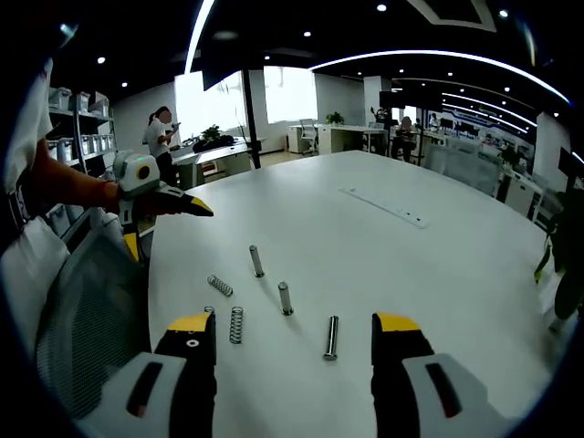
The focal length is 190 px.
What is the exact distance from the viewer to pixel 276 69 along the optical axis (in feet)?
12.73

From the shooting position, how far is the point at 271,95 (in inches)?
165.04

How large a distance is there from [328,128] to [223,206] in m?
3.73

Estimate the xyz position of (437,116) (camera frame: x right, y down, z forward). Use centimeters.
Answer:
(531.1, -411.9, 480.6)

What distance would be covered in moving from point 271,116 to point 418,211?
198.67 inches

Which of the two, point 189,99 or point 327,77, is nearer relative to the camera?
point 189,99

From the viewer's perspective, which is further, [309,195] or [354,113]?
[354,113]

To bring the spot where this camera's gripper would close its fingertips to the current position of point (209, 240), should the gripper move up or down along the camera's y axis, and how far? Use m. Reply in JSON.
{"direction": "up", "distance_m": 0.030}

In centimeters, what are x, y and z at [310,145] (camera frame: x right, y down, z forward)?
(38.9, -204.3, 454.3)

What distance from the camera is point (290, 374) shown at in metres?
0.17

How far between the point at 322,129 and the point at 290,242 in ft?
13.14

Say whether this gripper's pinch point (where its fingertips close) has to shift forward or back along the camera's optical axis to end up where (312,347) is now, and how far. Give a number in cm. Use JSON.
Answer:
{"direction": "forward", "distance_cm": 7.3}

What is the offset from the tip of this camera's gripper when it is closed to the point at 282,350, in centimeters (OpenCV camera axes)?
(-1.9, 8.7, 7.0)

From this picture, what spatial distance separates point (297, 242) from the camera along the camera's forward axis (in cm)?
37.8

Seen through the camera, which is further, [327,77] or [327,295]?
[327,77]

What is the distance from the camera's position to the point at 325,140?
3781 mm

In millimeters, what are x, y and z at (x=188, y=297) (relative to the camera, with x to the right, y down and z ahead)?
(-176, 116, 267)

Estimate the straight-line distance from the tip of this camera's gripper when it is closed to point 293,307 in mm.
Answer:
136

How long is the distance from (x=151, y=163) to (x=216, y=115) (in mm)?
4568

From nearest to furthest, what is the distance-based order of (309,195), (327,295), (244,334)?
(244,334) → (327,295) → (309,195)

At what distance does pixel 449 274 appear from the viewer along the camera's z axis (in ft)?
0.84

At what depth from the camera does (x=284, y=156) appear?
4.52m

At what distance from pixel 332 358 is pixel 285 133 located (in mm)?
5437

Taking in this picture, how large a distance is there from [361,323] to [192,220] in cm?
49.2

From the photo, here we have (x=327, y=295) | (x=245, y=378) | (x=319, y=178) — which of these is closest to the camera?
(x=245, y=378)

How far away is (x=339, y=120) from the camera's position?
3.93m

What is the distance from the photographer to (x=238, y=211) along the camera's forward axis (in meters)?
0.52
